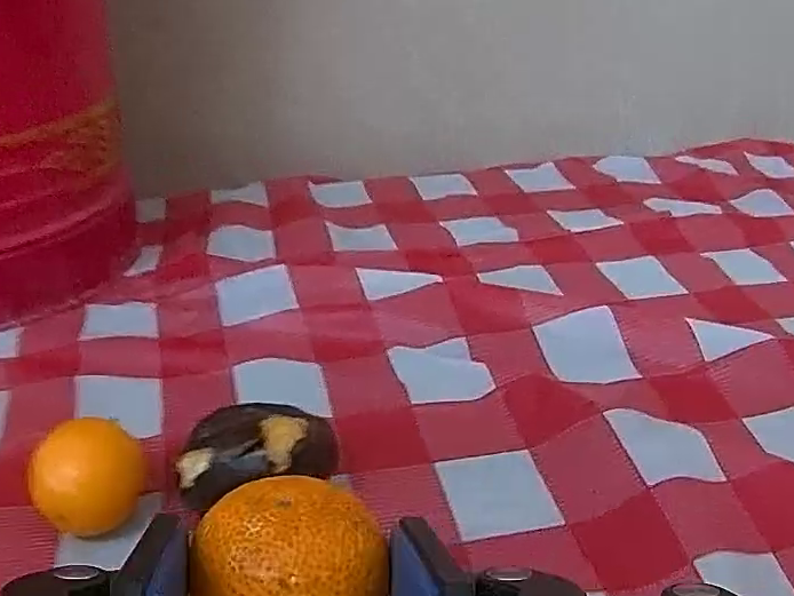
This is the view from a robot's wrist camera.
Input: Using a heat-style depth colormap where near is light and far is dark, would the small orange at column 87, row 474 or the large mandarin at column 290, row 571 be the darker patch? Answer the large mandarin at column 290, row 571 or the small orange at column 87, row 474.
Output: The small orange
Input: If I put my fingers on the right side of the dark split fruit at column 259, row 445, from the camera's view, are they between the dark split fruit at column 259, row 445 and the small orange at column 87, row 474?
Output: No
Input: With equal real widths, which would appear wider in the image: the small orange at column 87, row 474 or the large mandarin at column 290, row 571?
Output: The large mandarin
Input: Scanning the photo from left to right, which object comes up first: the small orange at column 87, row 474 or the dark split fruit at column 259, row 445?
Output: The small orange
